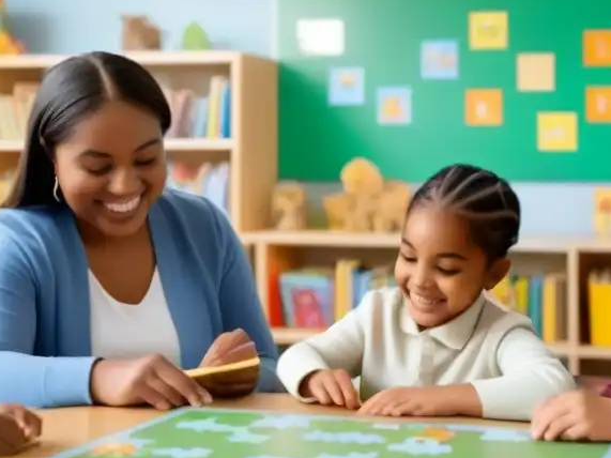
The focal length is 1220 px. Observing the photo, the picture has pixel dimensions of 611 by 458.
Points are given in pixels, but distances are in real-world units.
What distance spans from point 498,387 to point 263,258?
265 cm

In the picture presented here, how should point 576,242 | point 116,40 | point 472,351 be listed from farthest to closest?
1. point 116,40
2. point 576,242
3. point 472,351

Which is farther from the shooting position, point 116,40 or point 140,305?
point 116,40

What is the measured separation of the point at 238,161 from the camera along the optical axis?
163 inches

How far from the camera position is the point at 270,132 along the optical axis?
4431 millimetres

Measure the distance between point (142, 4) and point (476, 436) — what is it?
3.49m

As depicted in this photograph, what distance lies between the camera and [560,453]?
1.32 m

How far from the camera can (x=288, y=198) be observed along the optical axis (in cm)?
432

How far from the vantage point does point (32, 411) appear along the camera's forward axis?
153 centimetres

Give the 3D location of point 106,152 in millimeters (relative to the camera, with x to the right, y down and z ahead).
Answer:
(-297, -114, 1826)

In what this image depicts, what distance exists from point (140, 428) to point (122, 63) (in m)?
0.68

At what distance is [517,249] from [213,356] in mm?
2474

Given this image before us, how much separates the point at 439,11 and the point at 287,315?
3.94 feet

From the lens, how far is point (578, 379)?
2.59 m

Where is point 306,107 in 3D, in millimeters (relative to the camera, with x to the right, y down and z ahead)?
(4, -443, 4453)

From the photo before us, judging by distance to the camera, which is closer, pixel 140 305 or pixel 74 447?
pixel 74 447

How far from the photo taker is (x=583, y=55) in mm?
4201

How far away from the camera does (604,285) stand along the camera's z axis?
12.8 feet

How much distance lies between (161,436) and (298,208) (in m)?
2.91

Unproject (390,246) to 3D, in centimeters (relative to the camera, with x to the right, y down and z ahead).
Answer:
(28, 6, 411)

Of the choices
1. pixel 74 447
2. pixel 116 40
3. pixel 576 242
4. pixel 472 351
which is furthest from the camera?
pixel 116 40

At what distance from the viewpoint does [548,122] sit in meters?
4.24

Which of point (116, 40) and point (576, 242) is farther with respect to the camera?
point (116, 40)
